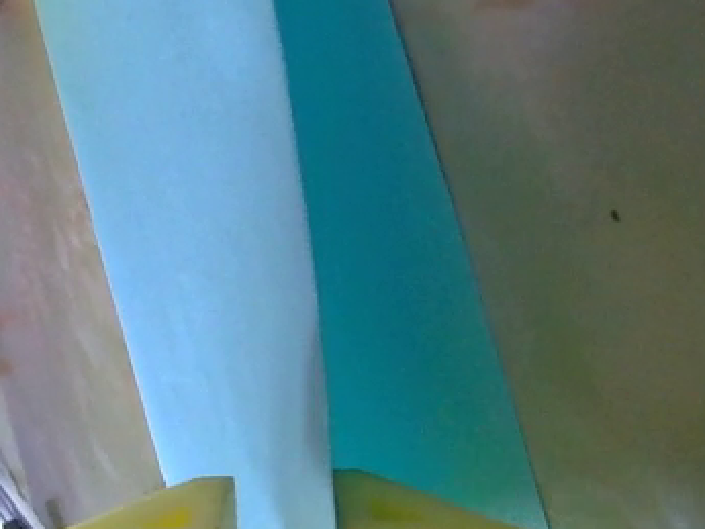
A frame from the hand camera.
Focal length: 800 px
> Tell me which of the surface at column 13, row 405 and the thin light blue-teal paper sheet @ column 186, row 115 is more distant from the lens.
The surface at column 13, row 405
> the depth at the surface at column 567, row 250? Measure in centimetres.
7.2 cm
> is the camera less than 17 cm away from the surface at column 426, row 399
Yes
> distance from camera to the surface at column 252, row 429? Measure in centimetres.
13.6 cm
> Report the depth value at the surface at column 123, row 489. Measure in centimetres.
24.0 cm
